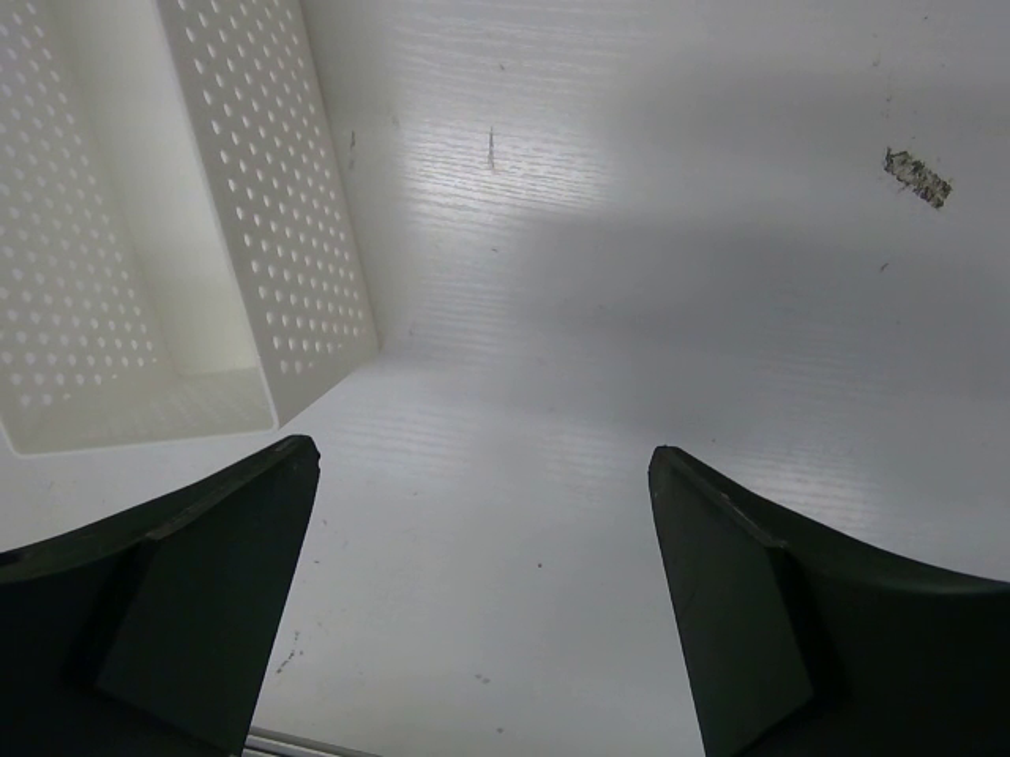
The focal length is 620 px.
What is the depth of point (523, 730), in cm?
37.6
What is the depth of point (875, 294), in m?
0.263
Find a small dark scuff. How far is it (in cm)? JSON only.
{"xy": [903, 166], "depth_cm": 24.6}
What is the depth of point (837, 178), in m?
0.251
